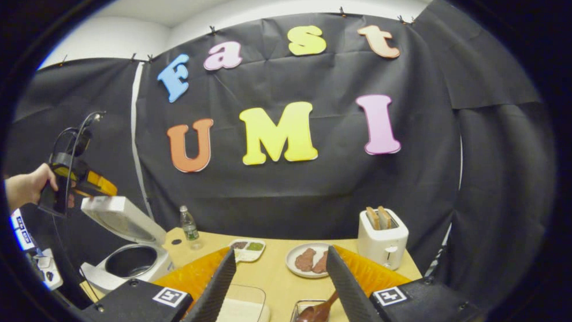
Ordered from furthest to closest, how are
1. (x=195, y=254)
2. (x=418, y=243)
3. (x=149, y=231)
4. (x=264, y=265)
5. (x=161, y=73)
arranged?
(x=161, y=73) → (x=418, y=243) → (x=195, y=254) → (x=264, y=265) → (x=149, y=231)

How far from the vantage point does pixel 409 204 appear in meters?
0.729

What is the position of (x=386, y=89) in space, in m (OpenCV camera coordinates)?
(0.489, -0.406, 0.750)

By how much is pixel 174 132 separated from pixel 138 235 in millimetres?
730

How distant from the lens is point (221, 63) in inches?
35.26

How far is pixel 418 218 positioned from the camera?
28.13 inches

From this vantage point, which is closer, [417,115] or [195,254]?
[195,254]

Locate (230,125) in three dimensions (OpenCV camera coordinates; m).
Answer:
(-0.285, -0.215, 0.914)

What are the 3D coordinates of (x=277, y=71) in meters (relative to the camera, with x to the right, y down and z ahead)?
(-0.037, -0.532, 0.862)

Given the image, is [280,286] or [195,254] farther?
[195,254]

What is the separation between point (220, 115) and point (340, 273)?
0.976 m

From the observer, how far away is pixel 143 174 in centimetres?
94.4

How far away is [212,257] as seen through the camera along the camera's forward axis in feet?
0.375

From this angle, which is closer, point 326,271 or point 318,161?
point 326,271

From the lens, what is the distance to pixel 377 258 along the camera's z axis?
15.88 inches

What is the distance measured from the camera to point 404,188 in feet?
2.416

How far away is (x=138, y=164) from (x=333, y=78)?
4.231 ft

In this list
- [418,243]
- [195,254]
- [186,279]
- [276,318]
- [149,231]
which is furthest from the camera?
[418,243]

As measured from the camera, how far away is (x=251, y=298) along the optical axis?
377 millimetres

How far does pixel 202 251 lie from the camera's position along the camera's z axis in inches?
25.89

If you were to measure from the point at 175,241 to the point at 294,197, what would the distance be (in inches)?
26.53

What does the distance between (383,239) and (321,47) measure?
1018 mm

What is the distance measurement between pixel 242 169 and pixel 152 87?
0.940 metres
